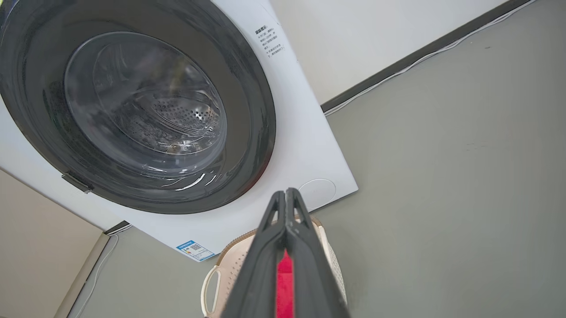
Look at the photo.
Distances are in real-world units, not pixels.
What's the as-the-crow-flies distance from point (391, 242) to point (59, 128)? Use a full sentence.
Measured point to point, point (391, 242) and point (59, 128) are 0.745 meters apart.
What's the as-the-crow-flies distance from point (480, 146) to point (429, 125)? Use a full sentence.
Measured point to point, point (480, 146) and point (429, 125) are 0.152 meters apart.
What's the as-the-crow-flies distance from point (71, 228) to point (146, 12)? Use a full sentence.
Measured point to point, point (71, 228) and point (146, 12) are 1.453 meters apart.
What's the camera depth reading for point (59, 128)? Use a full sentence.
The range from the camera to point (59, 128) is 0.405 meters.
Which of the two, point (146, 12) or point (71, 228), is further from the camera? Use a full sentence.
For point (146, 12) versus point (71, 228), the deeper object is point (71, 228).
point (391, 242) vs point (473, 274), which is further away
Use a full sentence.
Comparing how far point (391, 242) and point (473, 274) are from the camera, the farther is point (391, 242).
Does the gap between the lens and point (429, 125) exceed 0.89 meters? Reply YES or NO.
NO
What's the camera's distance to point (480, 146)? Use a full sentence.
The picture puts point (480, 146) at a depth of 0.529 meters.
